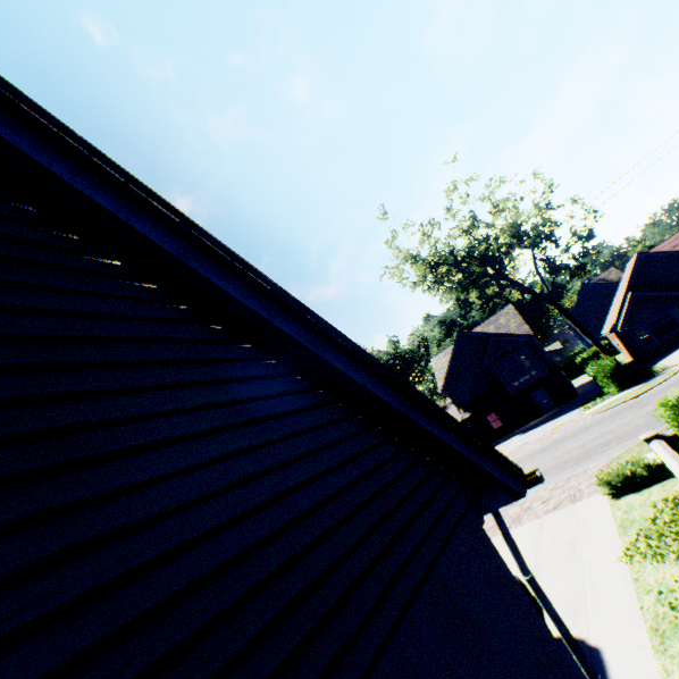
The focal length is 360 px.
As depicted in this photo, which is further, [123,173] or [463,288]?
[463,288]

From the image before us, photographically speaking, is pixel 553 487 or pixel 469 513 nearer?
pixel 469 513

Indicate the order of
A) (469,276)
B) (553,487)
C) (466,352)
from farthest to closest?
(466,352)
(469,276)
(553,487)

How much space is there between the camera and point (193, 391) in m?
2.13

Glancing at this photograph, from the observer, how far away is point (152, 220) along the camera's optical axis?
7.03 ft

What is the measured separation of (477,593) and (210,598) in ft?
7.89

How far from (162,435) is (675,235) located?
153 feet

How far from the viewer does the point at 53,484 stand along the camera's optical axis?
1384 millimetres

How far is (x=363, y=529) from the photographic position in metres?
2.47

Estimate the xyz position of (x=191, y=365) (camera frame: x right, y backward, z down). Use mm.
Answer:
(-917, -2239, 158)

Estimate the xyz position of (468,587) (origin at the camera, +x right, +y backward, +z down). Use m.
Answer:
(1.03, -2.94, 1.99)

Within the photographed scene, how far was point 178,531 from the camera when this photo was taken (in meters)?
1.61

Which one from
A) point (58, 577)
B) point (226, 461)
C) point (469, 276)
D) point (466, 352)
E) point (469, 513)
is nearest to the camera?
point (58, 577)

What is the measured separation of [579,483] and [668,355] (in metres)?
21.4

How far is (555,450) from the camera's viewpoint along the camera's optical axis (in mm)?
20030

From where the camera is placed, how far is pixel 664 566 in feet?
23.3

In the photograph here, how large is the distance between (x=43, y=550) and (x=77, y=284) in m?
1.34

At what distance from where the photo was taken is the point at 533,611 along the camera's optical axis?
3.46 metres

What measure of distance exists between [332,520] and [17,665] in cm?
154

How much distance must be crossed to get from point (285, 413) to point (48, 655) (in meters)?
1.63

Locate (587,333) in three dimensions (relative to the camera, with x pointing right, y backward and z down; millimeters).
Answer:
(17885, -26339, -451)

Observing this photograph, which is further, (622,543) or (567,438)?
(567,438)

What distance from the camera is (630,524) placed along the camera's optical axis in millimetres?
9133
